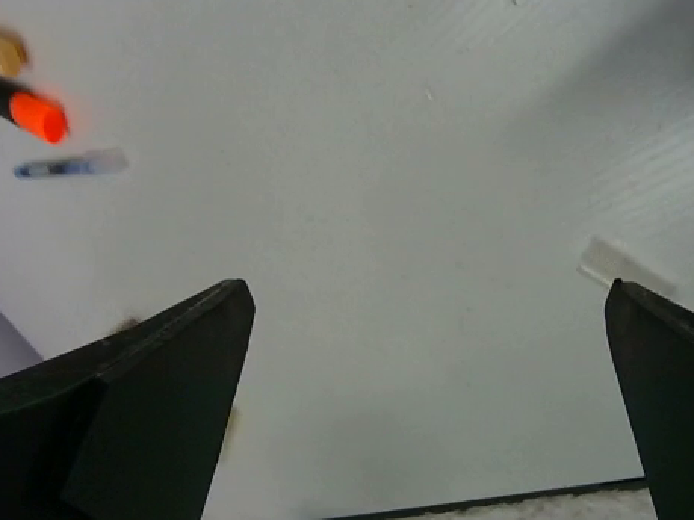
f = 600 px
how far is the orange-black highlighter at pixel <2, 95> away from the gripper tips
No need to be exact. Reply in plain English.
Straight-line range from the fingertips to the orange-black highlighter at pixel <2, 95>: 16 in.

